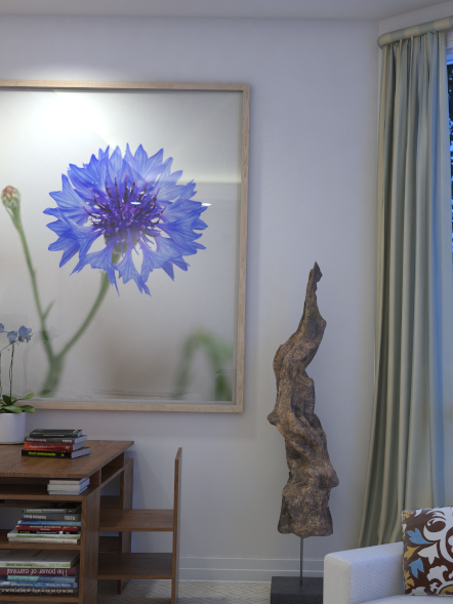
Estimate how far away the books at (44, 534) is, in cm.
318.6
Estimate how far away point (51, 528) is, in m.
3.170
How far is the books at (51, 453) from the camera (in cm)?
351.3
